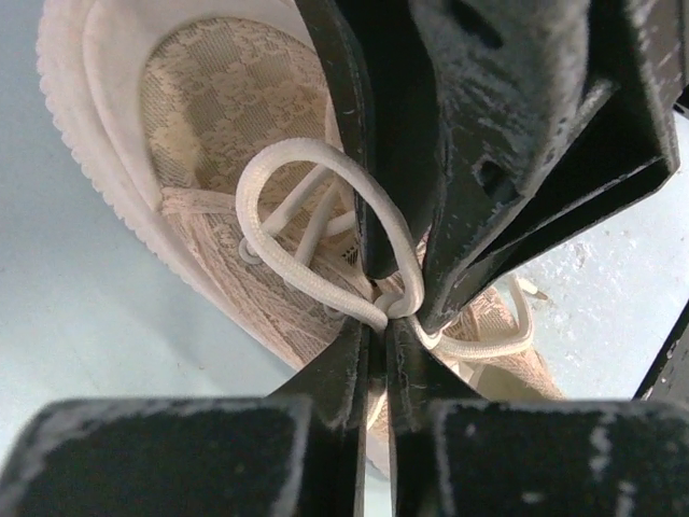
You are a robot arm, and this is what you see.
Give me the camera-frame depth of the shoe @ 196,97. 0.141 m
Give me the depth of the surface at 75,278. 0.174 m
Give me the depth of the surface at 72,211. 0.173 m
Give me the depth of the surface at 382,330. 0.121 m
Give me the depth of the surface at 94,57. 0.126 m
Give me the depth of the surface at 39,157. 0.169 m
